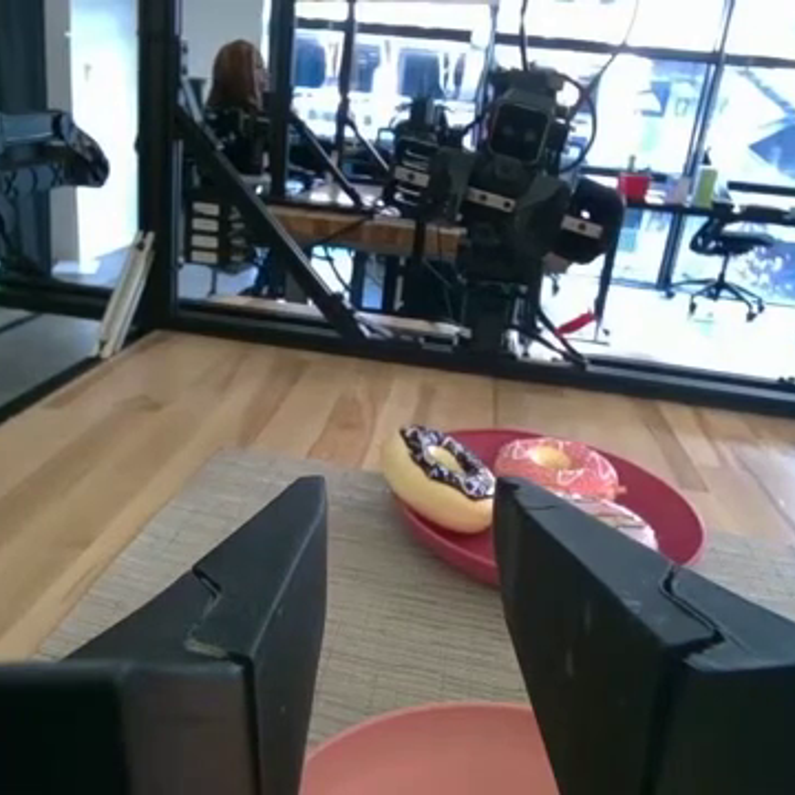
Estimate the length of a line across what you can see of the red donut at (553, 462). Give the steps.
Actual span ≈ 7.9 cm
Edge pixels: (504, 447), (617, 484)
Span in the image = sqrt((617 - 504)^2 + (484 - 447)^2) = 119 px
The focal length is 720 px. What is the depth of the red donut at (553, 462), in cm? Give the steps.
Distance from the camera = focal length * actual span / span in the image = 720 * 7.9 / 119 = 47.8 cm
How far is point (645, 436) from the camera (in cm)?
63.9
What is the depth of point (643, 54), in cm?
361.1
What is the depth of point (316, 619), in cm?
9.2
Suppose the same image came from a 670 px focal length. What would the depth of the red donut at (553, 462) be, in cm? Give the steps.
Distance from the camera = focal length * actual span / span in the image = 670 * 7.9 / 119 = 44.5 cm
